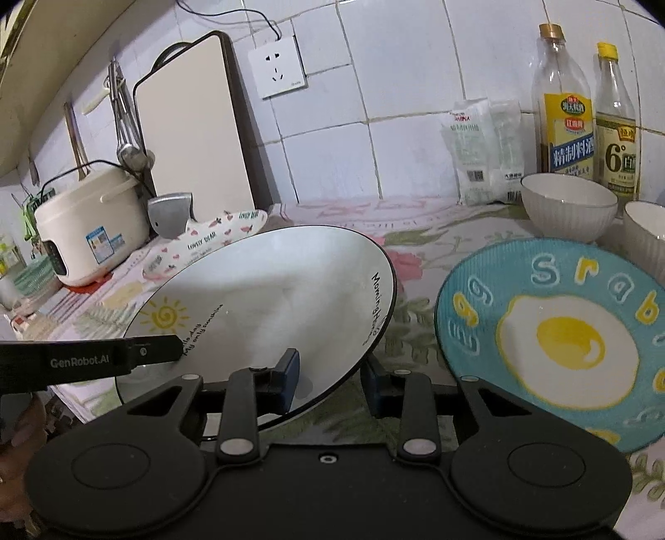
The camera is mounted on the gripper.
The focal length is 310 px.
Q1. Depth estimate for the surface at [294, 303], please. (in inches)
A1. I'd estimate 8.5 in.

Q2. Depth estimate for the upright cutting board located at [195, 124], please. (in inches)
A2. I'd estimate 18.6 in.

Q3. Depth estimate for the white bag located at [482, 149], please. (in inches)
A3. I'd estimate 13.4 in.

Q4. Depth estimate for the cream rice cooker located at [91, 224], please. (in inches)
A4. I'd estimate 18.8 in.

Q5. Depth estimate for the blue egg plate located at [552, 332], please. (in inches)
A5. I'd estimate 6.8 in.

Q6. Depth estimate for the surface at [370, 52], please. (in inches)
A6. I'd estimate 13.7 in.

